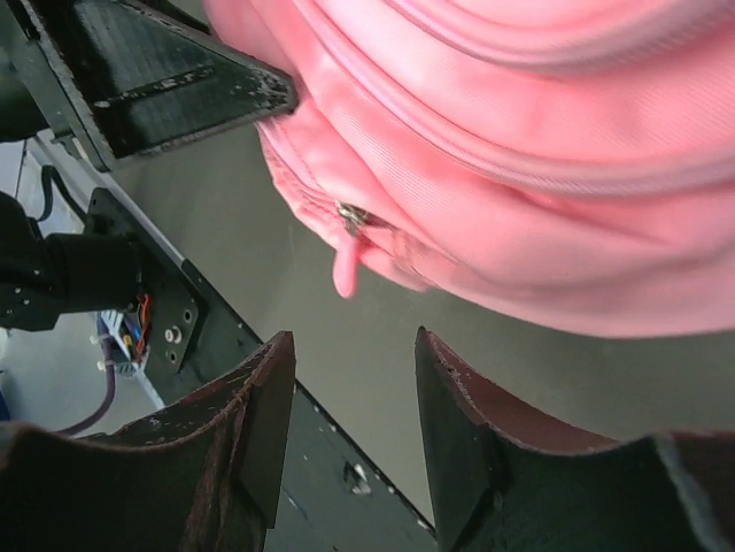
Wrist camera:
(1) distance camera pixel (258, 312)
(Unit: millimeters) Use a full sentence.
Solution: Relative to the camera, pixel (258, 312) sits at a depth of 303 mm.
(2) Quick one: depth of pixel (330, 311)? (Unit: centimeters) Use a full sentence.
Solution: The estimated depth of pixel (330, 311) from the camera is 26.5 cm.
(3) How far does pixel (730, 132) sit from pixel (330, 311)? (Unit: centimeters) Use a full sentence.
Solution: The distance from pixel (330, 311) to pixel (730, 132) is 20.8 cm.
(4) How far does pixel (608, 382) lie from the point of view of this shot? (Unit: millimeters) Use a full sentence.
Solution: Pixel (608, 382) has a depth from the camera of 178 mm.
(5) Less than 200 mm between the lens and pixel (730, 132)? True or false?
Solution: True
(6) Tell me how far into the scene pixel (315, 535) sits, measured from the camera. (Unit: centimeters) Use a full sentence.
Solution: The distance between the lens and pixel (315, 535) is 27.3 cm.
